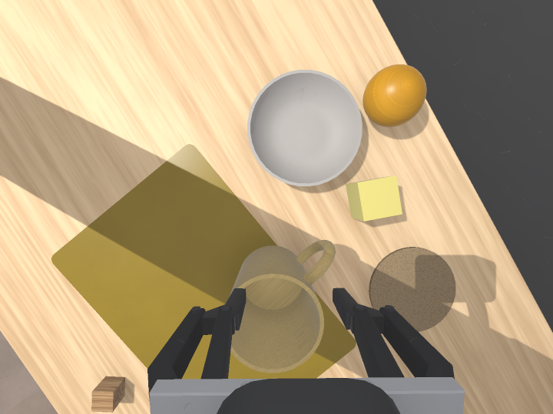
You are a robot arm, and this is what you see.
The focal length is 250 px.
[request] Does the ball at x=394, y=95 or the coaster at x=414, y=286 sit farther from the camera?
[reply] The coaster.
[request] Find the depth of pixel x=147, y=49. Report lengths in cm.
[reply] 26.8 centimeters.
[request] Depth of the bowl at x=304, y=127 from the viewer? Report lengths in cm.
[reply] 27.2 centimeters.
[request] Is the camera more than 10 centimeters away from the block at x=374, y=198?
[reply] Yep.
